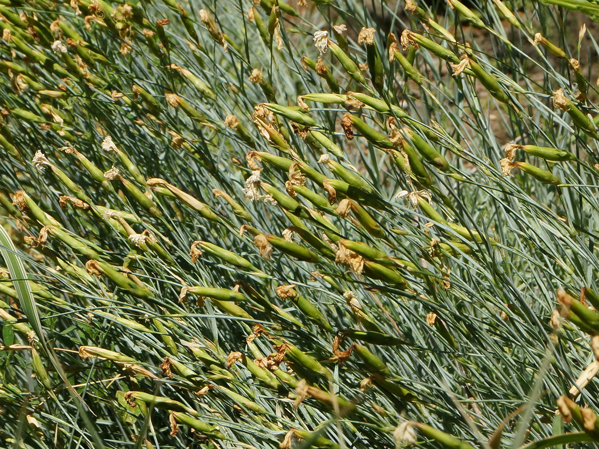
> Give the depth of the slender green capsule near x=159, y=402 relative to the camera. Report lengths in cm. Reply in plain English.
Estimated at 32.7 centimetres.
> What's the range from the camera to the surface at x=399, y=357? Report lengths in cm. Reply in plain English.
Estimated at 36.8 centimetres.
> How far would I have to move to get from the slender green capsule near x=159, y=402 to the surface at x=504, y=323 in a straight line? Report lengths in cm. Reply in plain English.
About 12.9 centimetres.
